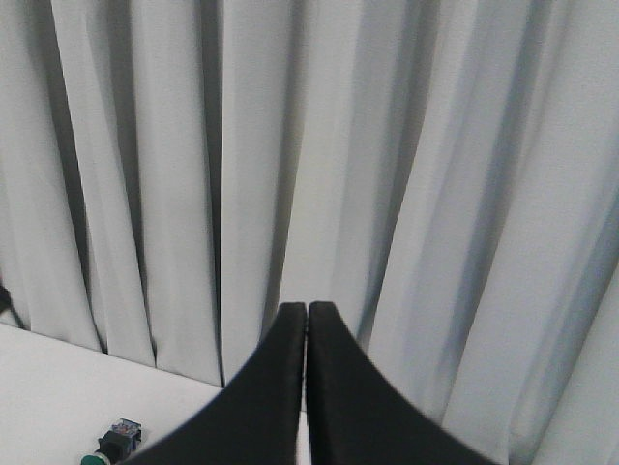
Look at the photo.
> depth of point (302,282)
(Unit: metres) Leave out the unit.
0.605
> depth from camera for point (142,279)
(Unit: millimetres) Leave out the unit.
713
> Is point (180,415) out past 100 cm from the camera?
nope
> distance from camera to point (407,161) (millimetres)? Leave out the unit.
537
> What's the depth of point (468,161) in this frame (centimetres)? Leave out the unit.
51.0
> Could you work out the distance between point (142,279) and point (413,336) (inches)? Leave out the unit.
15.7
